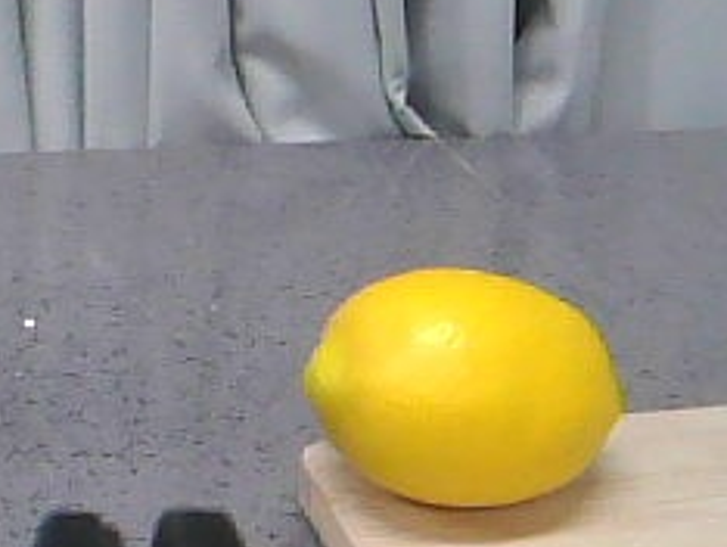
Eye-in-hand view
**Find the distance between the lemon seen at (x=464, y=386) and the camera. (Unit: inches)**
15.1 in

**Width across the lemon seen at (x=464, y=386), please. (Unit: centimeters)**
8.3 cm

